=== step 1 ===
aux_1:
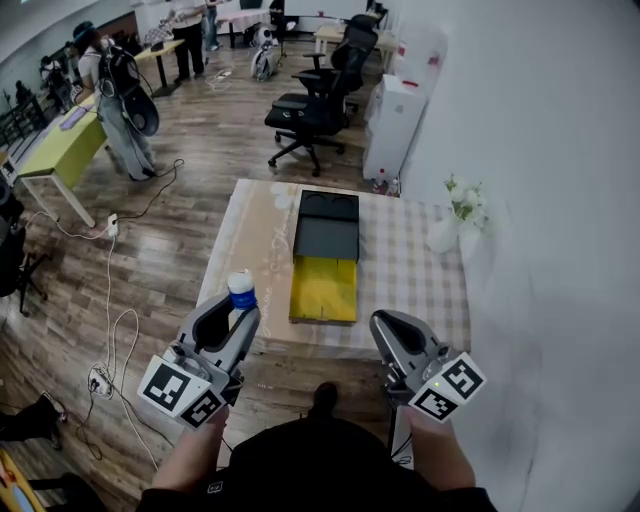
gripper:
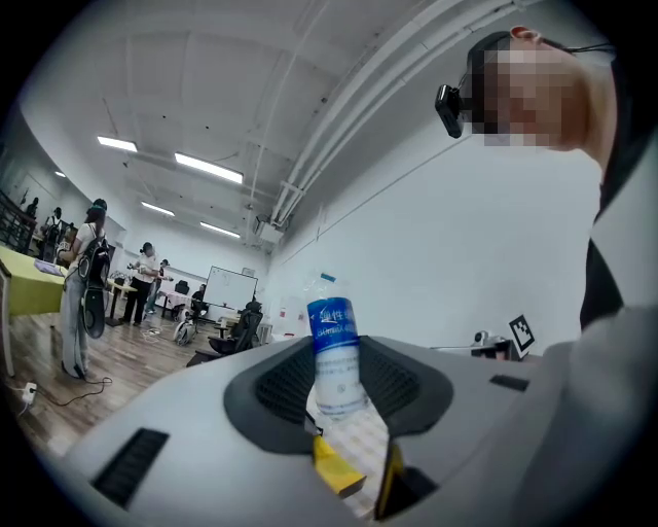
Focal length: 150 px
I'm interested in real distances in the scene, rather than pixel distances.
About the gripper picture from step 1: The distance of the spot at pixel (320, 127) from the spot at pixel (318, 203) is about 141.5 centimeters.
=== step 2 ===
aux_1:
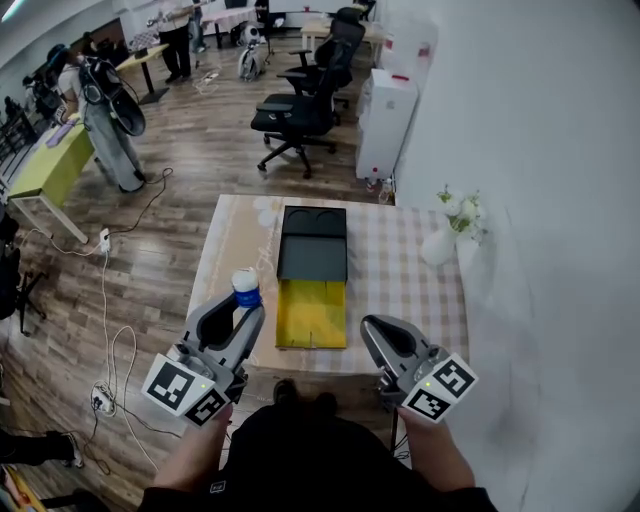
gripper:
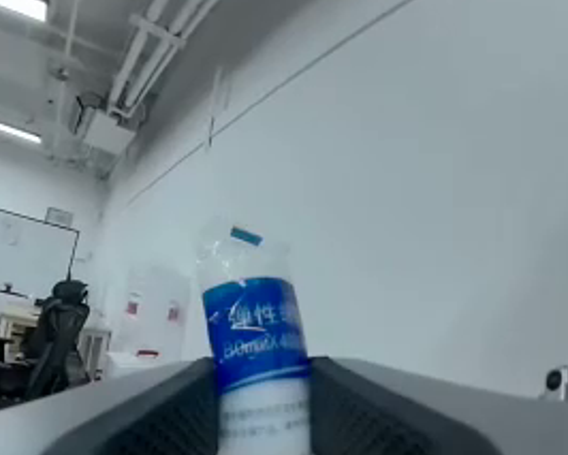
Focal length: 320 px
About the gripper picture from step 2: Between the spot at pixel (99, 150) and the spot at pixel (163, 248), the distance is 360.5 centimeters.
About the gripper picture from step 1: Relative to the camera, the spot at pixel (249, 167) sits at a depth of 262.3 centimeters.
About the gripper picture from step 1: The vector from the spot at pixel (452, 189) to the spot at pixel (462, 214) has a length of 16.5 centimeters.
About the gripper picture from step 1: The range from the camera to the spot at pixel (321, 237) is 197.1 centimeters.
